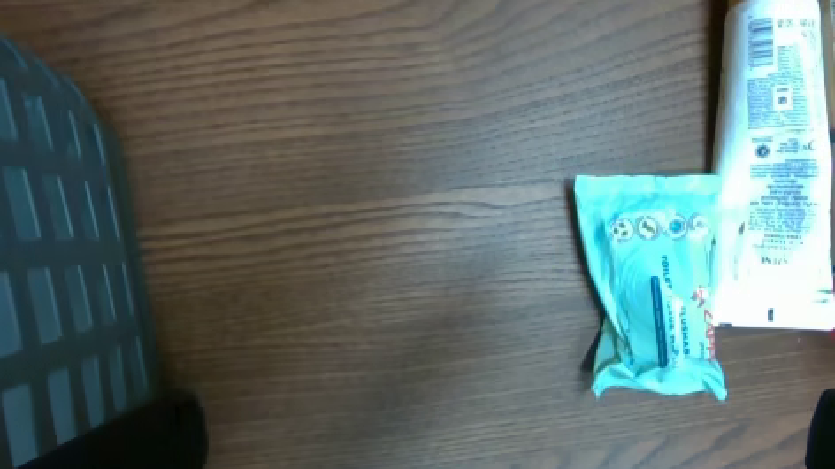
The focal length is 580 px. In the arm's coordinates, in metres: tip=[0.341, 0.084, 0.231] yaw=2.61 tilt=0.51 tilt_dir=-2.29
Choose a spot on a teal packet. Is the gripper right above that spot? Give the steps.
Teal packet: pixel (646, 215)
Going straight down, the gripper lands at: (451, 294)
Gap right in the image ≈ 0.108 m
Gap up in the image ≈ 0.046 m
Image right, in the arm's axes = (cos(yaw), sin(yaw)) = (cos(2.61), sin(2.61)) = (-0.862, 0.507)
Image up, in the arm's axes = (-sin(yaw), cos(yaw)) = (-0.507, -0.862)
Move = gap right · image right + gap up · image up = 0.108 · (-0.862, 0.507) + 0.046 · (-0.507, -0.862) = (-0.116, 0.015) m
Target = tip + move = (0.341, 0.084) + (-0.116, 0.015) = (0.225, 0.099) m
Length of the move = √((-0.116)² + 0.015²) = 0.117 m
Lined up (within 0.02 m)? 0.117 ≥ 0.02, so no
